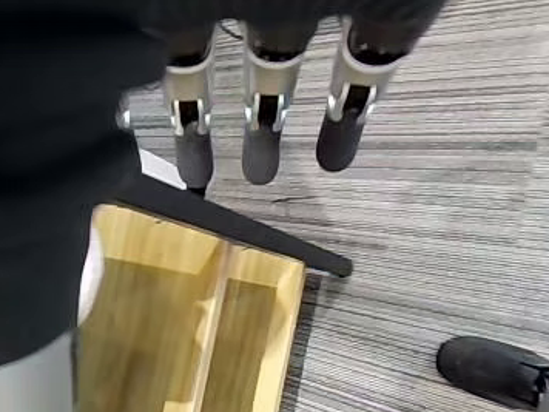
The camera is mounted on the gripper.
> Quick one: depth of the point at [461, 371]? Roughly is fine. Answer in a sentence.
The point at [461, 371] appears at a camera distance of 59 centimeters.
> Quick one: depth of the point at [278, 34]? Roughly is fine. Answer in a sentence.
The point at [278, 34] appears at a camera distance of 14 centimeters.
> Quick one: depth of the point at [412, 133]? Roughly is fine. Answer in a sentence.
The point at [412, 133] appears at a camera distance of 70 centimeters.
